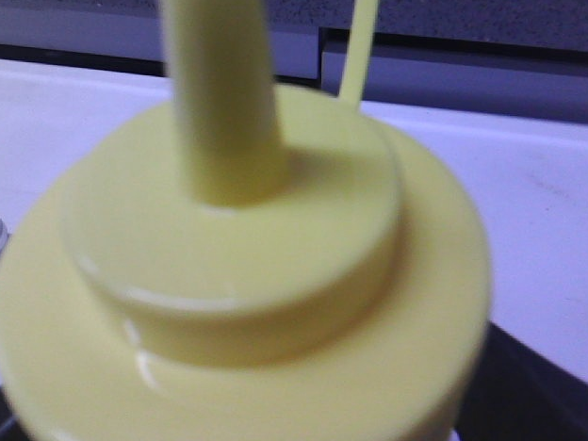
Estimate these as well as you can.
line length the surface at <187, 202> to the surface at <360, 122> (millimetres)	32
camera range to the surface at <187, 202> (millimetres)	63
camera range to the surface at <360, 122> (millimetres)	77
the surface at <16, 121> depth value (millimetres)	340
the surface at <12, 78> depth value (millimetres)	375
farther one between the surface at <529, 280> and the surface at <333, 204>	surface at <529, 280>
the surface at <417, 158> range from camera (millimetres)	83
